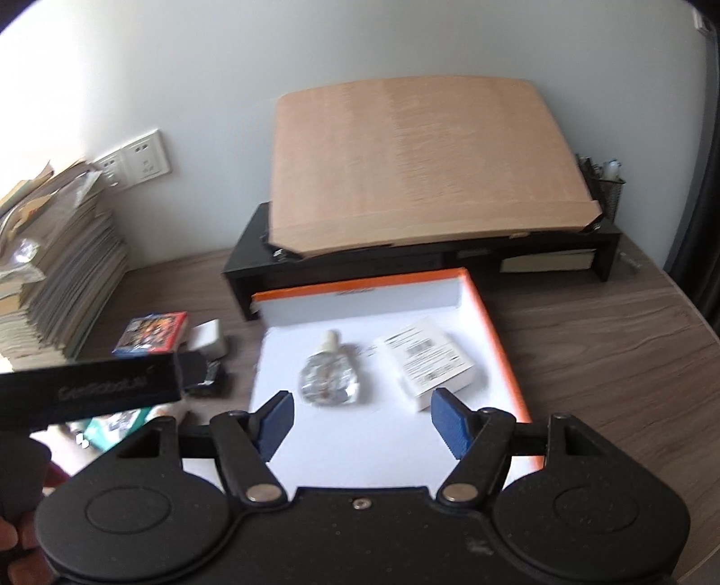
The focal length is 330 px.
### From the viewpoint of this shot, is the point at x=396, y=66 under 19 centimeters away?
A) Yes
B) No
B

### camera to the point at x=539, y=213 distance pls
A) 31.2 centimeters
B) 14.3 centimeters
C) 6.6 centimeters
A

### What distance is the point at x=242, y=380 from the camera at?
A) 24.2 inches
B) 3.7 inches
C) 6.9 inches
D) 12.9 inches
D

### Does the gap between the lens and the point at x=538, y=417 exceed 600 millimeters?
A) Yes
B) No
B

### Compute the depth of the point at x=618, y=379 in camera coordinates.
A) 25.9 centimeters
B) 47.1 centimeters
A

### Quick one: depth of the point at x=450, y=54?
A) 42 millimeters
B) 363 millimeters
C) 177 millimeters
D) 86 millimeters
B

